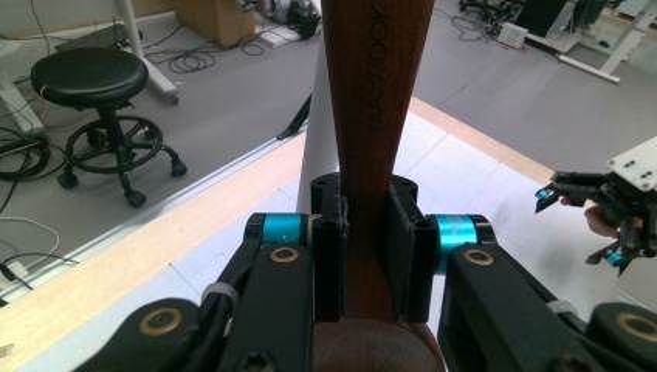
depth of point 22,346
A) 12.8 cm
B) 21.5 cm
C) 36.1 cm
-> C)
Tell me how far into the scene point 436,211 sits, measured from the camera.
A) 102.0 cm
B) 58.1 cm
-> B)
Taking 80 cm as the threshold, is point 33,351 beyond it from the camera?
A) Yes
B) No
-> B)
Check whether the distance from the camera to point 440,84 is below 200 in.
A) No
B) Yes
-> B)
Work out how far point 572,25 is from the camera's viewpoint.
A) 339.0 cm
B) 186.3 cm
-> A)
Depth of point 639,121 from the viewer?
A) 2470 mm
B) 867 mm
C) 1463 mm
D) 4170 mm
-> A)
